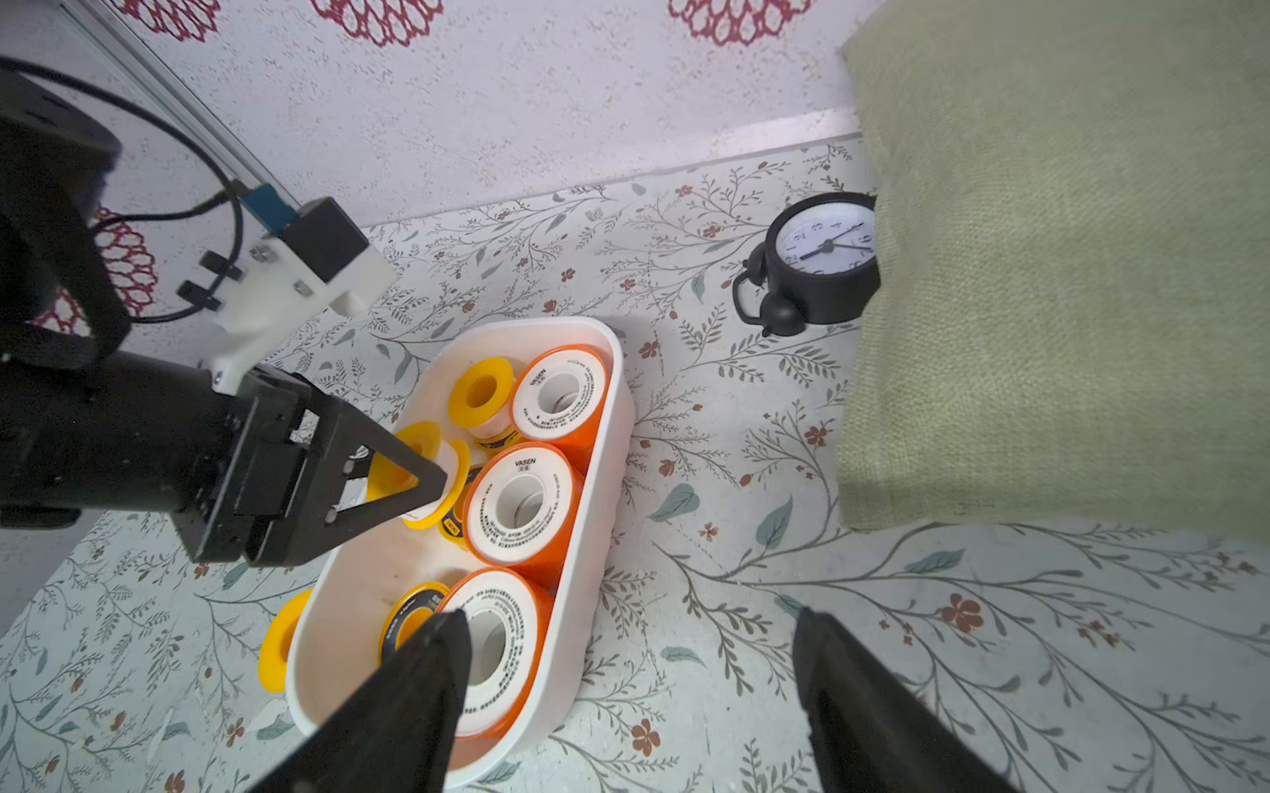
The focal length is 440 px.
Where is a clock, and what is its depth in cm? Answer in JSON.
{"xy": [813, 260], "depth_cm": 31.6}
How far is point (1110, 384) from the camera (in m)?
0.148
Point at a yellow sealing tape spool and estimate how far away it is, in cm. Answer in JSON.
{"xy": [275, 648], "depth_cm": 29.6}
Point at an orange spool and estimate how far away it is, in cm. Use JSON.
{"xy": [562, 386], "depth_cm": 31.2}
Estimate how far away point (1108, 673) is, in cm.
18.3
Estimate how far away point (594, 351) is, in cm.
30.6
